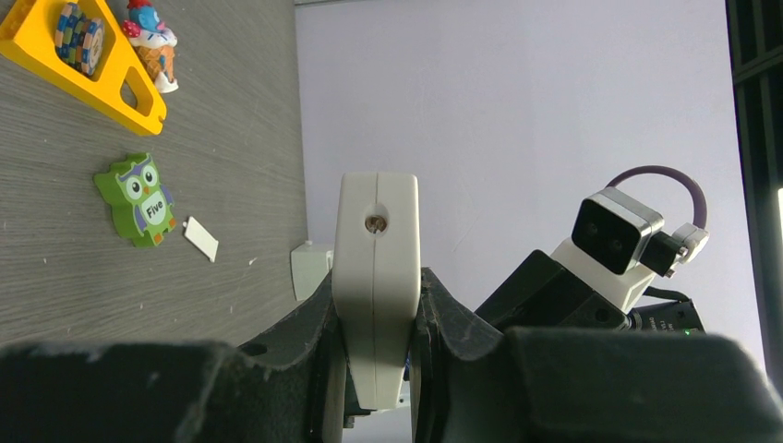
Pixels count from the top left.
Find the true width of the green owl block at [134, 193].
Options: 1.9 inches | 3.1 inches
1.9 inches
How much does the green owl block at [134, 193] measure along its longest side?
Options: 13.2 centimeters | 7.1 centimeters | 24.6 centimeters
7.1 centimeters
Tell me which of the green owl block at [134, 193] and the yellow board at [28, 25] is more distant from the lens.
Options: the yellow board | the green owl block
the green owl block
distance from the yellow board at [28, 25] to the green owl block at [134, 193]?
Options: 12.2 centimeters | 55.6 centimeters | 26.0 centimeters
12.2 centimeters
